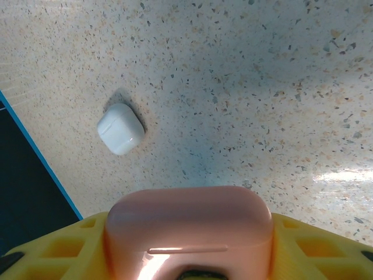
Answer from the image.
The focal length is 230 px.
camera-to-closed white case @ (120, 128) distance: 21 cm
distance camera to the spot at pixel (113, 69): 21 cm
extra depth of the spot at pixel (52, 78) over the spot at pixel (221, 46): 15 cm
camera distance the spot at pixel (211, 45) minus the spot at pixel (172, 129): -6 cm
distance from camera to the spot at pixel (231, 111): 16 cm
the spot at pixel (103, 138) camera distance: 24 cm
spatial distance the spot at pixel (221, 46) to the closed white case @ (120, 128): 12 cm
